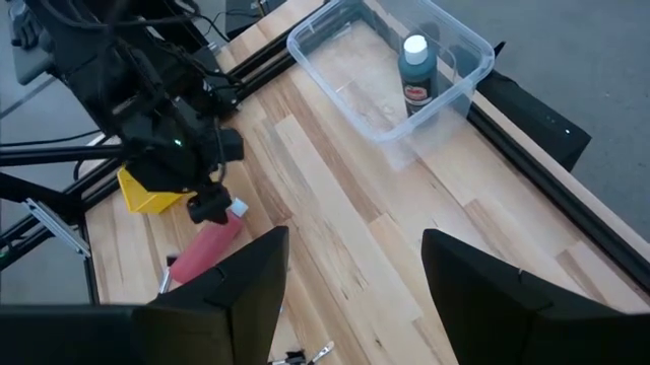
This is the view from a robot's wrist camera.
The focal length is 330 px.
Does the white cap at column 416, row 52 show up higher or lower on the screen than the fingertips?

Higher.

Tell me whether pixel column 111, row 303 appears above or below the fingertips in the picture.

Below.

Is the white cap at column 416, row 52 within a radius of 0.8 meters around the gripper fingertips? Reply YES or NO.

YES.

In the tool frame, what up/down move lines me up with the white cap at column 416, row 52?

Up by 0.066 meters.

